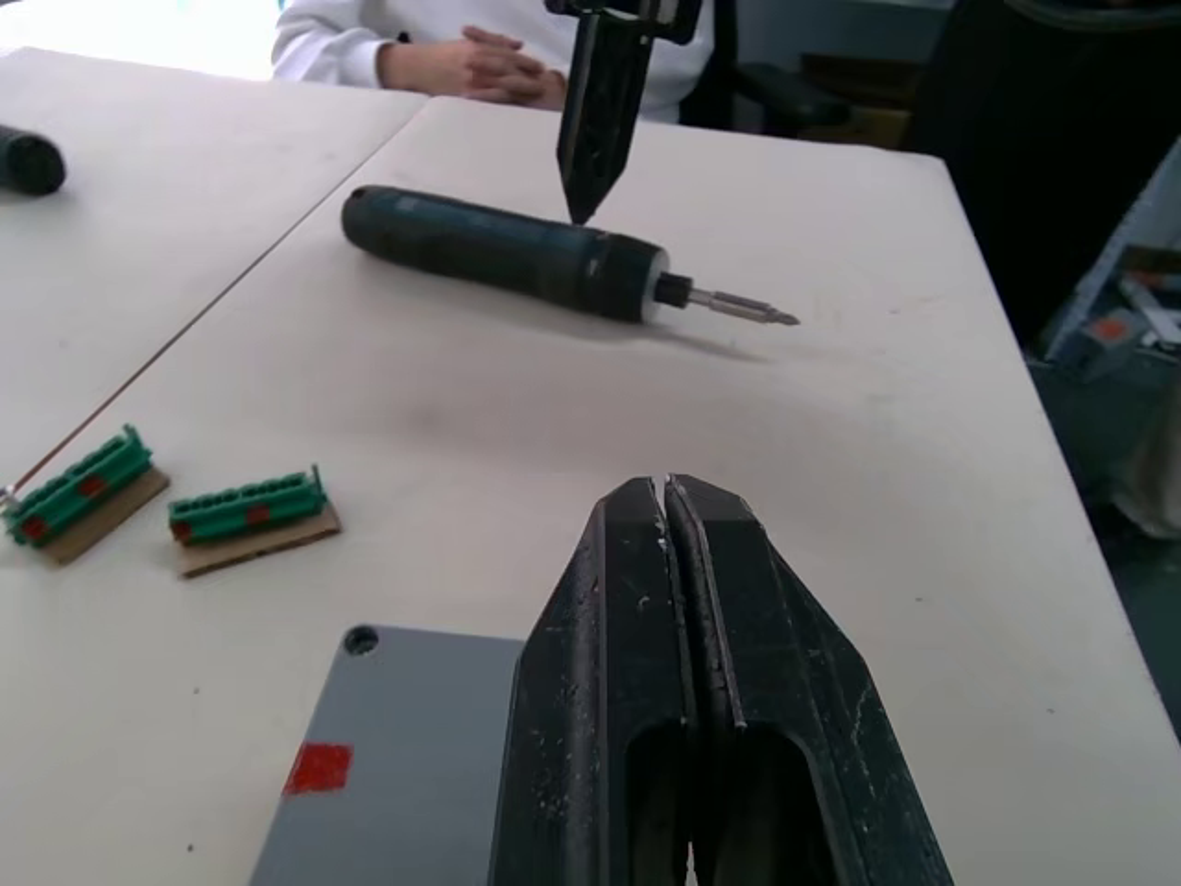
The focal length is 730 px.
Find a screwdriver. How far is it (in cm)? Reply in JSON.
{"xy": [584, 268], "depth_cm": 34.0}
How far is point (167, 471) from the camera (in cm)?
27.1
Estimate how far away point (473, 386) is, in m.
0.317
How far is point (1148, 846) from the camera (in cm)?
19.0
